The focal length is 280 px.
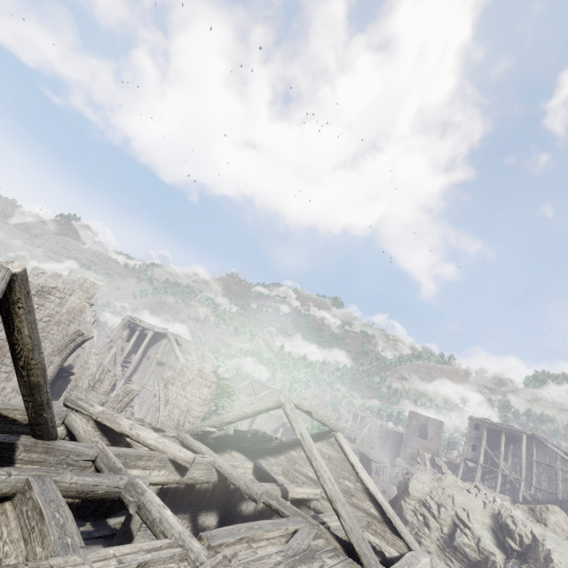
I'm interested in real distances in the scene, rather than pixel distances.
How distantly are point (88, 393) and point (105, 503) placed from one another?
8.25 meters

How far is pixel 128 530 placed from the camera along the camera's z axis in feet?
27.2

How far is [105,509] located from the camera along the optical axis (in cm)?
1021

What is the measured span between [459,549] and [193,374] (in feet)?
58.8

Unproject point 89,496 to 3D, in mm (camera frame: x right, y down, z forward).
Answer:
(-3968, 4330, 5785)

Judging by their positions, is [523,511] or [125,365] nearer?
[523,511]

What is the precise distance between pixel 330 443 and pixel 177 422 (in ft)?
25.2

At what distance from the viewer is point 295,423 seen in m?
10.1

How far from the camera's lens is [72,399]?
9.55 meters

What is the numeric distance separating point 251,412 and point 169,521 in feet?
18.8

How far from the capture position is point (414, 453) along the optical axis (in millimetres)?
51844

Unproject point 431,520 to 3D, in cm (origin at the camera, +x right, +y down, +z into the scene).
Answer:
(915, 1465, 1759)

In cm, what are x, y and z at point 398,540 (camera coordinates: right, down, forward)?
(422, 951, 1051)

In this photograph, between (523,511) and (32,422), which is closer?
(32,422)

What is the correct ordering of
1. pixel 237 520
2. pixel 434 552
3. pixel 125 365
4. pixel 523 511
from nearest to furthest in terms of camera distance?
pixel 237 520
pixel 434 552
pixel 523 511
pixel 125 365

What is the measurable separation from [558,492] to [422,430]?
26182 millimetres

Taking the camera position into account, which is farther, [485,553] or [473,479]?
[473,479]

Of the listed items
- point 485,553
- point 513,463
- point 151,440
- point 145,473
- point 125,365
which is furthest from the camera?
point 513,463

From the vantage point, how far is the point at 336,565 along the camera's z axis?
682 cm

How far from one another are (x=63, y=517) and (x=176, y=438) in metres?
8.41

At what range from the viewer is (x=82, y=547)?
13.6 feet

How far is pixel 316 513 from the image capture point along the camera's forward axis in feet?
40.7

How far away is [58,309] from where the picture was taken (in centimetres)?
2122
